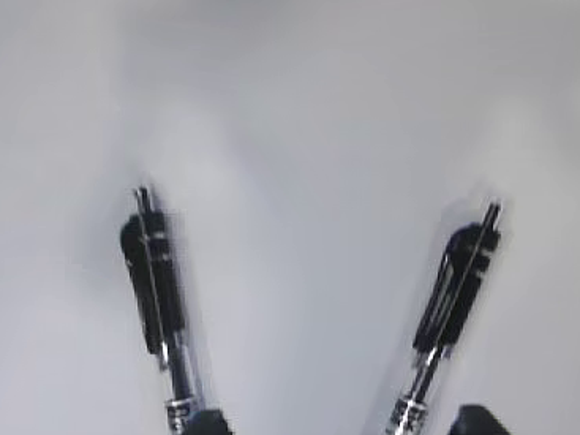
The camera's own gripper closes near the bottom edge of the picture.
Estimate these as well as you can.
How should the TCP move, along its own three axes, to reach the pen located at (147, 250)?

Left by 61 millimeters, then down by 31 millimeters, then forward by 145 millimeters.

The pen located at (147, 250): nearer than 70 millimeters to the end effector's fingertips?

No.

